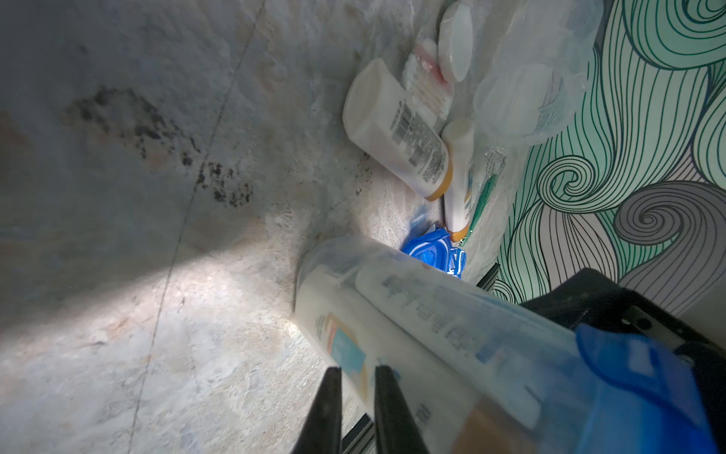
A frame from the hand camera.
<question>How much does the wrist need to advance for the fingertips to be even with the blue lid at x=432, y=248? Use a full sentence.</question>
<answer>The along-axis distance from the fingertips to the blue lid at x=432, y=248 works out to 15.8 cm.</answer>
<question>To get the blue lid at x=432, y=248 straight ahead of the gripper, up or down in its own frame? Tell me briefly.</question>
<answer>Shift down.</answer>
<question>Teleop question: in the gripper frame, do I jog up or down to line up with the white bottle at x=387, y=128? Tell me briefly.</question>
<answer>The gripper should go up.</answer>
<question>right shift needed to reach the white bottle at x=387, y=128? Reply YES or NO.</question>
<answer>YES</answer>
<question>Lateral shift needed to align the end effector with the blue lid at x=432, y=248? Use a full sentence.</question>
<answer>To be in line with the blue lid at x=432, y=248, the fingertips should slide 7.5 cm to the right.</answer>
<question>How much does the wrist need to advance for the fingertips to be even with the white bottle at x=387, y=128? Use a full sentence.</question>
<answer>The forward distance from the fingertips along the approach axis to the white bottle at x=387, y=128 is 8.0 cm.</answer>
